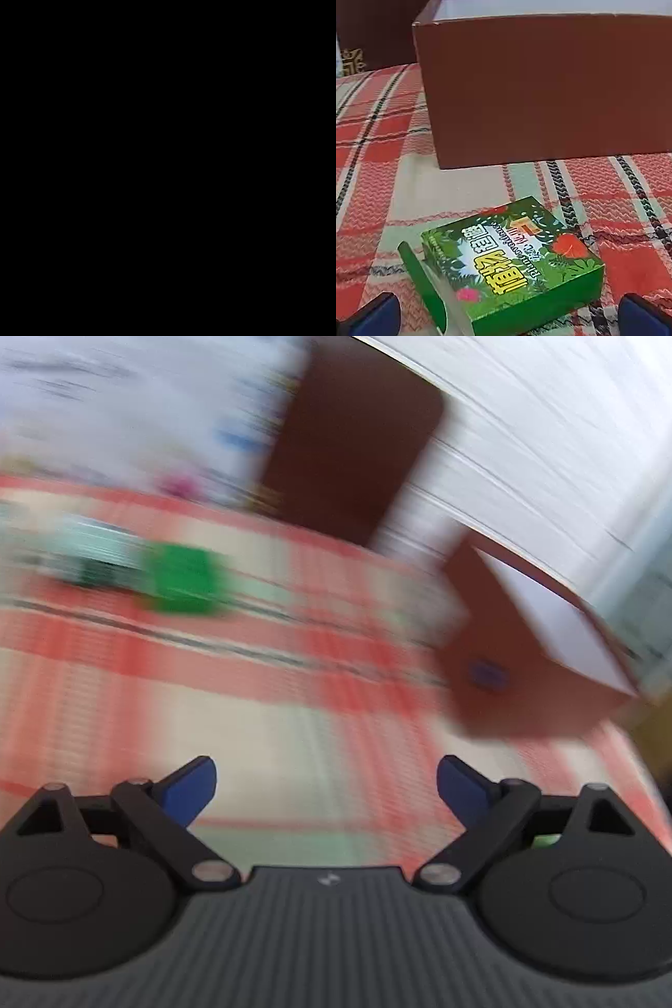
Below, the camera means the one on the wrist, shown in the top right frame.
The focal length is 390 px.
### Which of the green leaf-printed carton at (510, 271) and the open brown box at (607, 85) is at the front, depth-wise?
green leaf-printed carton

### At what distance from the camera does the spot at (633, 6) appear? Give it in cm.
36.8

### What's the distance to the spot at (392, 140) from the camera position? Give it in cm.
31.3

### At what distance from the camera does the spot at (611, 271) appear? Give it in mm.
170

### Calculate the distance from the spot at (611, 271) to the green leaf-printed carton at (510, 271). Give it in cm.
5.5

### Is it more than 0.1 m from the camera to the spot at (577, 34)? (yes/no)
yes

